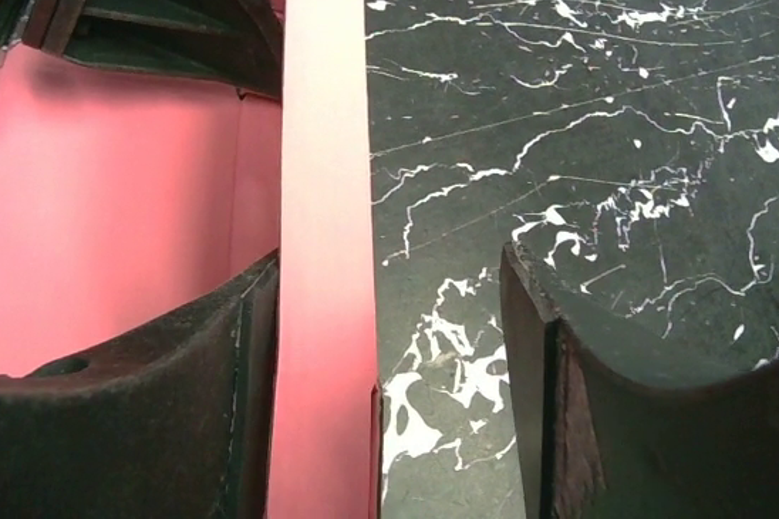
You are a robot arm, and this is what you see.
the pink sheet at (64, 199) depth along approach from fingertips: 4 cm.
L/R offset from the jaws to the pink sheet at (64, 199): 11 cm left.
